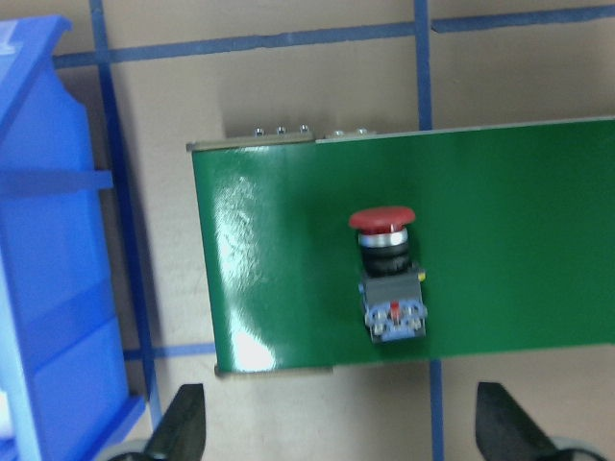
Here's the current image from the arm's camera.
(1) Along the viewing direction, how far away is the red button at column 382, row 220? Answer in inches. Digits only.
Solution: 10.6
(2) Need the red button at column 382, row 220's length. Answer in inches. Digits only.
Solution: 1.6
